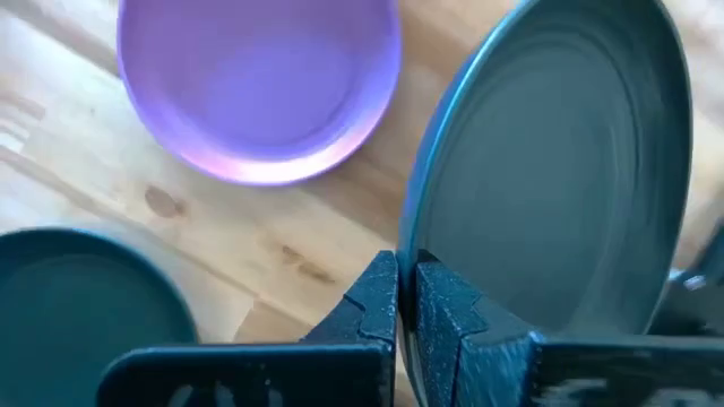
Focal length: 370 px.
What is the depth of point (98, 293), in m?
0.276
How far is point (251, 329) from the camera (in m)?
0.294
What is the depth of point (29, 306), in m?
0.272
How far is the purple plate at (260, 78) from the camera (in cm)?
26.0
